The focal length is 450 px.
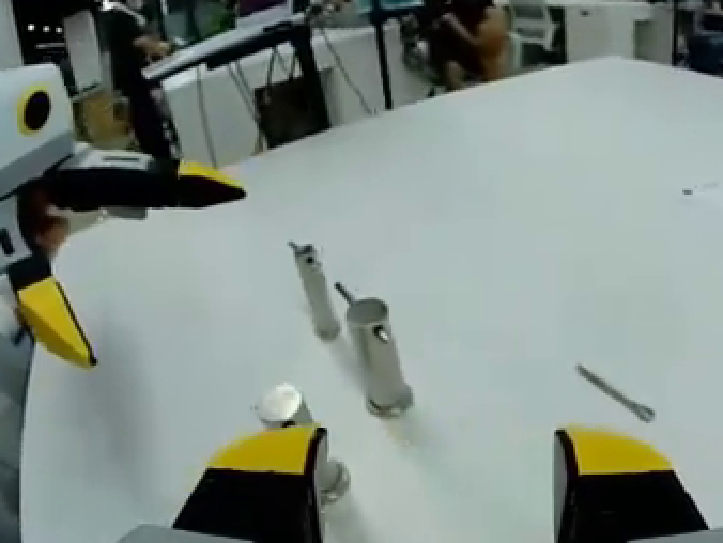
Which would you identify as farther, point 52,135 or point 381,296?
point 381,296

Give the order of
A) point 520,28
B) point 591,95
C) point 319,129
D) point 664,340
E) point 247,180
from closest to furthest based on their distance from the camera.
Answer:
point 664,340, point 247,180, point 591,95, point 319,129, point 520,28

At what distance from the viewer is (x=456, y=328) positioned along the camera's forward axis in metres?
0.274

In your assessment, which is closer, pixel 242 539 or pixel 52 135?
pixel 242 539

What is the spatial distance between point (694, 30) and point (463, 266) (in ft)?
15.229

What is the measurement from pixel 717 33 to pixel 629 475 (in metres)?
4.422

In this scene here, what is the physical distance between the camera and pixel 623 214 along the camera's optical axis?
1.098ft

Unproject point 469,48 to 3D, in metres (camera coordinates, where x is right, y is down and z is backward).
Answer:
(0.534, -1.142, -2.074)

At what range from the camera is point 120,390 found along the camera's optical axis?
278mm

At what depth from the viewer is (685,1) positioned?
254.1cm

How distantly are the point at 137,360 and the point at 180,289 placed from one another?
85 mm

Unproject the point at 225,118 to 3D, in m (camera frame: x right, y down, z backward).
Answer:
(-0.626, -0.672, -1.903)

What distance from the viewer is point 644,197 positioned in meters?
0.350

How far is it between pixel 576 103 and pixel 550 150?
0.694ft

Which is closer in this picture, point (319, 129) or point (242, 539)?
point (242, 539)

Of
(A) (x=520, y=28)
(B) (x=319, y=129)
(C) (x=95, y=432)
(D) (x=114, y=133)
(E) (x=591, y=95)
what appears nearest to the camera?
(C) (x=95, y=432)

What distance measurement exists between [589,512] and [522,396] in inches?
6.27

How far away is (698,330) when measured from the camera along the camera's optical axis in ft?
0.713

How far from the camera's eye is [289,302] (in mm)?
329

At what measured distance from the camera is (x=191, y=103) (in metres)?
1.823

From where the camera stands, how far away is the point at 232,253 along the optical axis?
0.407m

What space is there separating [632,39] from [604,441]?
3770 mm

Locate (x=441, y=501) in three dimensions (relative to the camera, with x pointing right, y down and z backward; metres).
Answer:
(0.033, 0.104, -0.183)
